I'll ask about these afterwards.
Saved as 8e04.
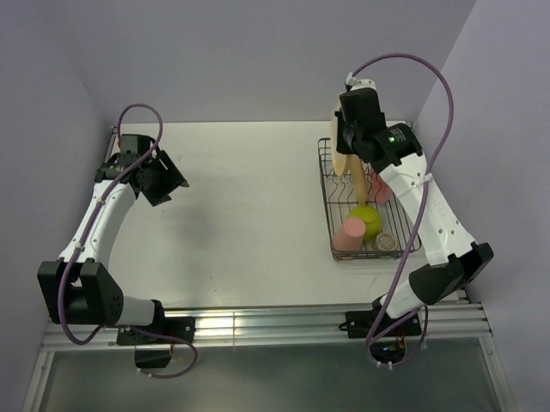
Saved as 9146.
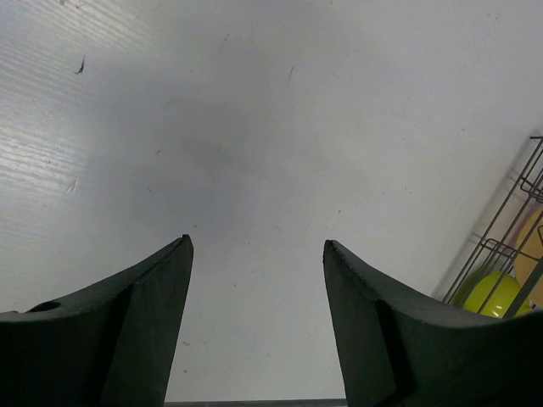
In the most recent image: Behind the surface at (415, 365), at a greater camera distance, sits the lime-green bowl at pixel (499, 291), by 0.44 m.
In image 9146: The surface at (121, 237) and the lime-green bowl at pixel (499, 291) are 0.53 m apart.
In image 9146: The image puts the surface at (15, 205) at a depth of 0.25 m.
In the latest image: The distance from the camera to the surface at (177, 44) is 0.25 m.
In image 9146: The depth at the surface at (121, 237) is 0.29 m.
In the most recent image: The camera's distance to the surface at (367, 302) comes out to 0.08 m.
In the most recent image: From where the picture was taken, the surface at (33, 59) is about 0.22 m away.
